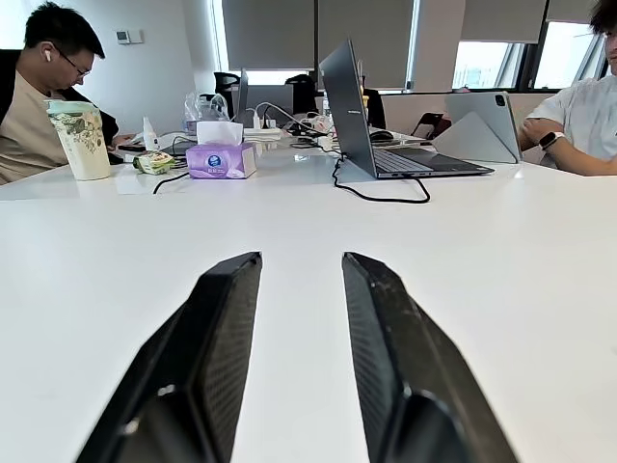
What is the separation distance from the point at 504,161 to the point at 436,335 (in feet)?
2.81

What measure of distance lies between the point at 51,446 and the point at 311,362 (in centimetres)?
13.7

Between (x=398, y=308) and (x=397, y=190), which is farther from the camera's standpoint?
(x=397, y=190)

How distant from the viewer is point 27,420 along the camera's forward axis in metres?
0.15

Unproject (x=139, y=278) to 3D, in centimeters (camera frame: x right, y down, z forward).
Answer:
(-16.2, 2.9, 27.7)

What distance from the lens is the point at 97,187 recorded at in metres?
0.57

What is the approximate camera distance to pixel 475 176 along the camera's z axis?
24.72 inches

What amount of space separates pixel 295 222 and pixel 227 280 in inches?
13.07

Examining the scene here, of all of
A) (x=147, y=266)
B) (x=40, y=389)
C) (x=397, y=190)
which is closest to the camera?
(x=40, y=389)

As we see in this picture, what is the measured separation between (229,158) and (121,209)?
0.23 meters

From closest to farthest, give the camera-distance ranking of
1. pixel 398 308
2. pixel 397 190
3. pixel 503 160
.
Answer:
pixel 398 308 < pixel 397 190 < pixel 503 160

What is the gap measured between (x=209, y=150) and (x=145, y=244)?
0.32m

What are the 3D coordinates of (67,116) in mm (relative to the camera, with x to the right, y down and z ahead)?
(-454, -245, 543)

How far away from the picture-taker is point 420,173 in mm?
617

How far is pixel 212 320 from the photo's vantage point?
0.204 feet

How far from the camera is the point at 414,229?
1.242ft

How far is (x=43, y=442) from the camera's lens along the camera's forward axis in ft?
0.46

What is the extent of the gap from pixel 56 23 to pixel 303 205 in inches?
41.87

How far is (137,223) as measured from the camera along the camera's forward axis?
1.318 feet

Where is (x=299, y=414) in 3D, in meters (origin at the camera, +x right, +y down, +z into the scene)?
(-0.006, 0.087, 0.153)

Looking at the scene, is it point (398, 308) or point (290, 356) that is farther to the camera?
point (290, 356)

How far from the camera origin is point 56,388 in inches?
6.68

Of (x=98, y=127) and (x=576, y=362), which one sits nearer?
(x=576, y=362)
